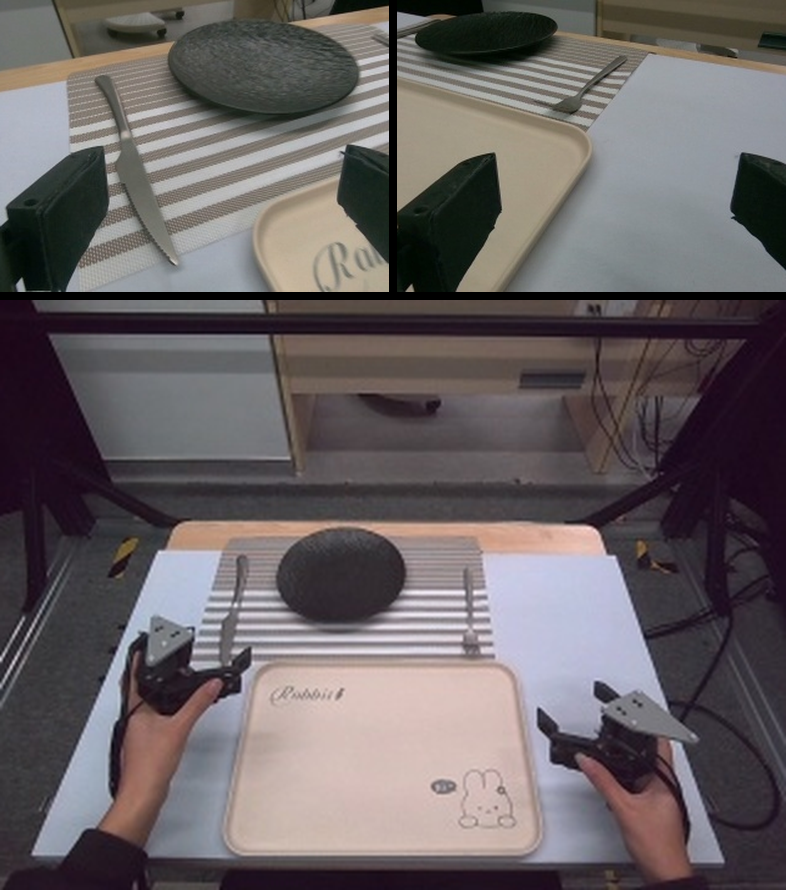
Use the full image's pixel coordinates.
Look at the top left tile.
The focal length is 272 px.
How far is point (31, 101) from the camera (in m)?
0.29
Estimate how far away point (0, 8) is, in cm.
105.4
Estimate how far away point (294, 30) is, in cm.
35.6
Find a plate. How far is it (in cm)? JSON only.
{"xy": [263, 64], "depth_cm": 32.0}
